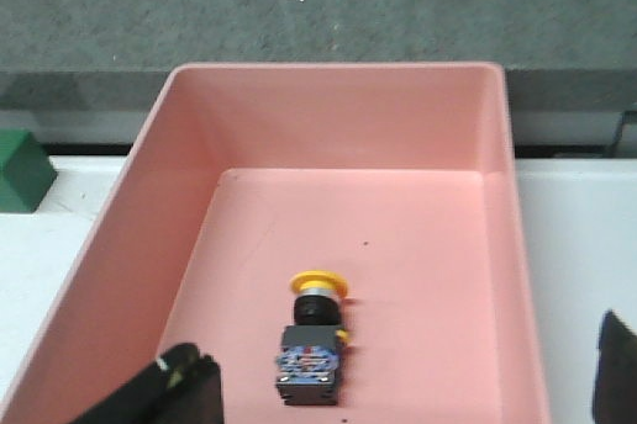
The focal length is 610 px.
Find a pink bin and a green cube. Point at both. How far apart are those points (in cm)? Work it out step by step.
Pink bin: at (269, 171), depth ≈ 50.7 cm
Green cube: at (29, 174), depth ≈ 48.7 cm
Gap across the image ≈ 18.6 cm
Depth gap = 50.7 − 48.7 = 2.0 cm
Distance = √(gap across the image² + depth gap²) = √(18.6² + 2.0²) = 18.7 cm
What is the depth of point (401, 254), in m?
0.443
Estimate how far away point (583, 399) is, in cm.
36.4
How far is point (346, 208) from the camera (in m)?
0.476
